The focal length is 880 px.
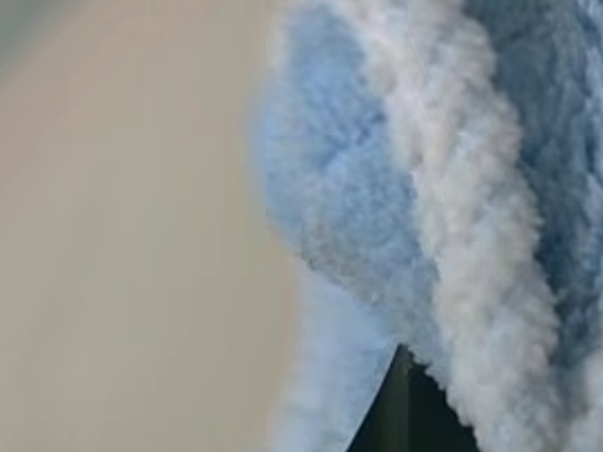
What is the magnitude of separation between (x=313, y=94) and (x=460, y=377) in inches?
1.20

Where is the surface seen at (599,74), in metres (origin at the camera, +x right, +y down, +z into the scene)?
(0.023, -0.012, 0.066)

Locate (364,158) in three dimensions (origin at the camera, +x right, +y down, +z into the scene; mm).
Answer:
(6, -6, 75)

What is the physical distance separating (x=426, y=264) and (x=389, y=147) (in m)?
0.010

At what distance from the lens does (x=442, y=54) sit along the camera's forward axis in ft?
0.215

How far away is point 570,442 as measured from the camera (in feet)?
0.195

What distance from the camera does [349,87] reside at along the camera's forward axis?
0.077 m

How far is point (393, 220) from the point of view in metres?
0.073

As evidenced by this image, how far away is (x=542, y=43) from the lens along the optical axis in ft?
0.231

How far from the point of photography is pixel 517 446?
59 millimetres

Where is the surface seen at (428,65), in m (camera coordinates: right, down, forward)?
(0.010, -0.012, 0.066)

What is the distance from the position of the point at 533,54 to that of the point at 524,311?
23 millimetres

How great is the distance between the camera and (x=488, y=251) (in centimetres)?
6.1

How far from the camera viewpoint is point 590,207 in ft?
0.209

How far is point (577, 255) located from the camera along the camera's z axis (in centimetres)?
6.3
